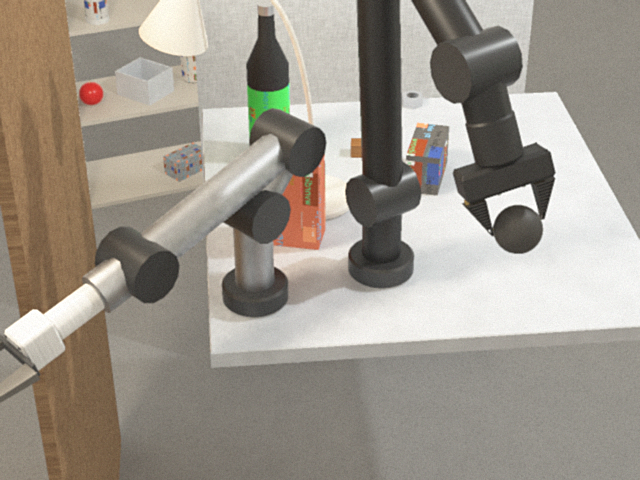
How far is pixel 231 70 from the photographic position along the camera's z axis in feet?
8.767

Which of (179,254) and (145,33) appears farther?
(145,33)

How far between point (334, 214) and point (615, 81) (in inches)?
104.42

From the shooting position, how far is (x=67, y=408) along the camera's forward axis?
1.992 meters

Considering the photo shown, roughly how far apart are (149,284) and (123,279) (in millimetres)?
35

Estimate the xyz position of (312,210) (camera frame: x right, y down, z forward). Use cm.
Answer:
(-1.2, -4.7, 196.5)

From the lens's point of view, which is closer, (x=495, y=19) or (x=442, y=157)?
(x=442, y=157)

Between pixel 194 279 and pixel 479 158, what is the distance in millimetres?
1951

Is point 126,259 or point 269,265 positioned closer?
point 126,259

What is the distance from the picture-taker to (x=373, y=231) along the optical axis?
188.5 centimetres

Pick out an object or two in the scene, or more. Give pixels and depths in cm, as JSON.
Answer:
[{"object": "nut", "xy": [412, 99], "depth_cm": 240.5}, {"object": "box", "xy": [429, 155], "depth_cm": 211.0}]

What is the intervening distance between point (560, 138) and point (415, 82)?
509 mm

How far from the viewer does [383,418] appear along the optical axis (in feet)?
9.711

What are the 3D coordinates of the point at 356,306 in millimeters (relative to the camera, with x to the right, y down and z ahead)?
(56, 102, 1880)

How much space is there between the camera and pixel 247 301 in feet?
6.032

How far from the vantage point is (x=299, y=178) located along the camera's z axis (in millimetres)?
1936

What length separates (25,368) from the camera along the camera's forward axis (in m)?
1.536

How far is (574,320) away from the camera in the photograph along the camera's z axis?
1.849m
